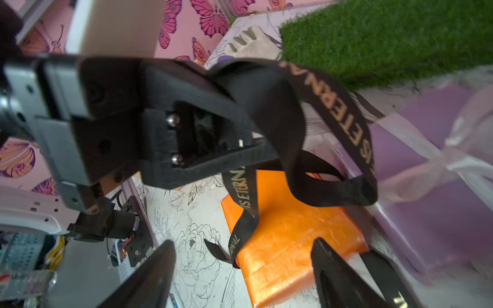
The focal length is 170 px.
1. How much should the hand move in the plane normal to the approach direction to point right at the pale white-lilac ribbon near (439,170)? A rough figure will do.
174 mm to the right, 5 mm up.
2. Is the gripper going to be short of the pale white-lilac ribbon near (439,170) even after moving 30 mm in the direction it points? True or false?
True.
